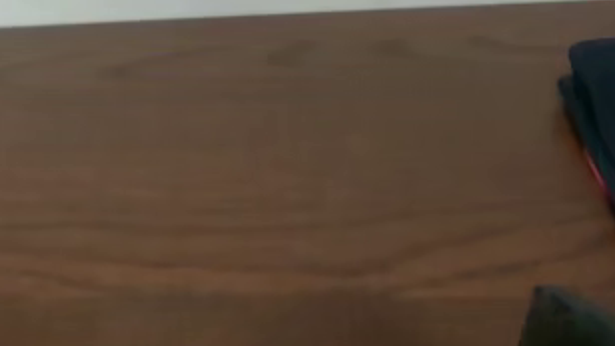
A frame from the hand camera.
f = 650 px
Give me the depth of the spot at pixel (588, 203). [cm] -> 38.2cm
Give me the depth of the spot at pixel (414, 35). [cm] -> 55.5cm
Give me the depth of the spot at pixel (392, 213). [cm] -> 37.5cm
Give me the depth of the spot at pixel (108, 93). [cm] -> 48.2cm
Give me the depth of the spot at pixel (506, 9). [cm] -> 59.2cm
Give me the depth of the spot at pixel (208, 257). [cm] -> 34.4cm
